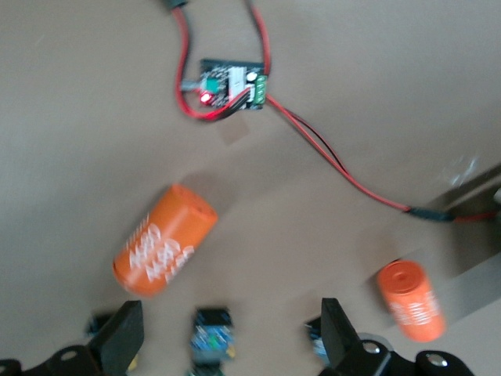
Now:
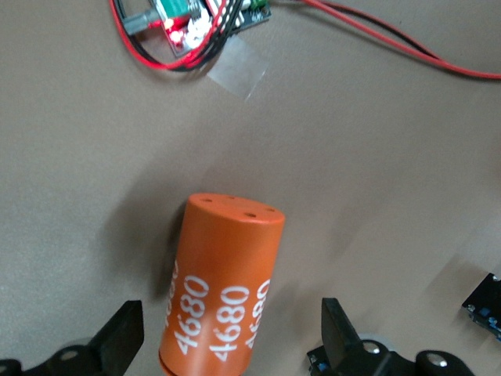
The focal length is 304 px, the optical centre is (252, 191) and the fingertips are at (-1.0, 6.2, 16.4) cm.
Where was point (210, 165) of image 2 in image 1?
[191, 172]
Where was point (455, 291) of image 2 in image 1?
[304, 310]
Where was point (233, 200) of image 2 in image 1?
[195, 196]
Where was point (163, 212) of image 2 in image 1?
[153, 186]
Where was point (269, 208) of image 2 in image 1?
[212, 210]
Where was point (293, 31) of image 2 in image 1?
[270, 122]
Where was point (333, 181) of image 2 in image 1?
[257, 211]
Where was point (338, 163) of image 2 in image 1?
[264, 203]
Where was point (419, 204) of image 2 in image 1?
[303, 248]
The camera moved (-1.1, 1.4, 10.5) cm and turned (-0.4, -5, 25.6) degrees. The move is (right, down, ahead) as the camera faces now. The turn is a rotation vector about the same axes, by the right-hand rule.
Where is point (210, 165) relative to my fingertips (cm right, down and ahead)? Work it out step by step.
Match in image 1: (191, 172)
Lens distortion: small
Corrected for the turn = (191, 172) rotated by (0.4, 5, -25.6) degrees = (215, 192)
Shift in y = 192 − 165 = 27 px
Pixels from centre = 192 − 191 = 1 px
Depth = (focal length × move down − pixels from centre × move ahead) / shift = (304 × 1.4 − 1 × 10.5) / 27 = (425.6 − 10.5) / 27 = 415.1 / 27 = 15.4 cm
Right of the camera = (x − centre x) × depth / focal length = (210 − 252) × 15.4 / 304 = -2.1 cm
Down from the camera = (y − centre y) × depth / focal length = (165 − 191) × 15.4 / 304 = -1.3 cm
From the fingertips = (right, down, depth) − fingertips = (-2.1, -1.3, 15.4) − (-1.0, 6.2, 16.4) = (-1.1, -7.5, -1.0) cm
Between the fingers? no
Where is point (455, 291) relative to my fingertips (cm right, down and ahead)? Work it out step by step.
Match in image 1: (304, 310)
Lens distortion: small
Corrected for the turn = (304, 310) rotated by (0.4, 5, -25.6) degrees = (378, 270)
Shift in x = 378 − 455 = -77 px
Pixels from centre = 378 − 252 = 126 px
Depth = (focal length × move right − pixels from centre × move ahead) / shift = (304 × (-1.1) − 126 × 10.5) / (-77) = (-334.4 − 1323) / (-77) = -1657.4 / (-77) = 21.5 cm
Right of the camera = (x − centre x) × depth / focal length = (455 − 252) × 21.5 / 304 = 14.4 cm
Down from the camera = (y − centre y) × depth / focal length = (291 − 191) × 21.5 / 304 = 7.1 cm
From the fingertips = (right, down, depth) − fingertips = (14.4, 7.1, 21.5) − (-1.0, 6.2, 16.4) = (15.4, 0.9, 5.1) cm
Between the fingers? no
